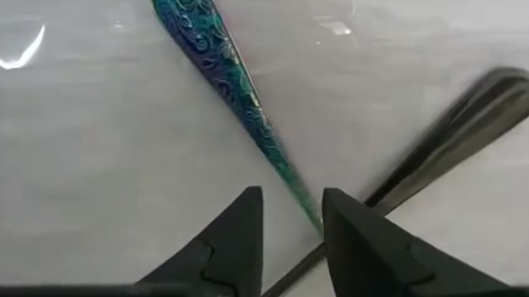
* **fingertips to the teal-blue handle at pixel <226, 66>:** Left 0.02 metres, up 0.03 metres and forward 0.03 metres.
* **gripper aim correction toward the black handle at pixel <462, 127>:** Right 0.06 metres and up 0.01 metres.
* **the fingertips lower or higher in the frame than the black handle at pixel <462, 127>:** Lower.
